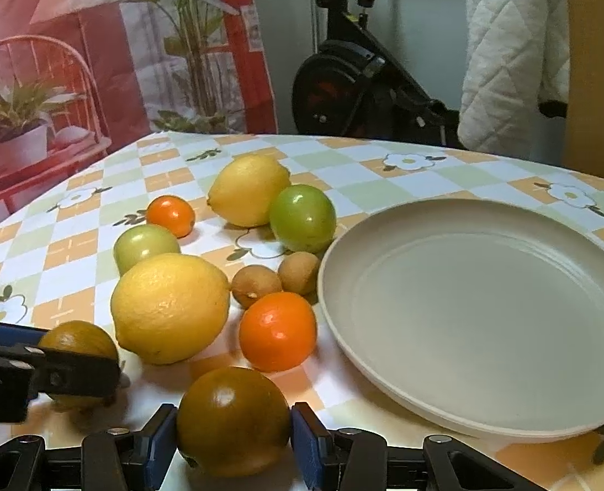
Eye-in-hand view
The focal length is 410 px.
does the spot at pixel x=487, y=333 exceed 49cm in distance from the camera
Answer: No
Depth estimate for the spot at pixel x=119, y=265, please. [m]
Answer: 0.248m
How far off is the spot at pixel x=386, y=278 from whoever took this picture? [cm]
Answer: 25.1cm
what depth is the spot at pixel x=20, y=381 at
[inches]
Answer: 3.8in
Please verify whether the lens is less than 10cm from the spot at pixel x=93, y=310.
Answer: No
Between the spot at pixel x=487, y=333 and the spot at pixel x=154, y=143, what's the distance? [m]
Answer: 0.567m
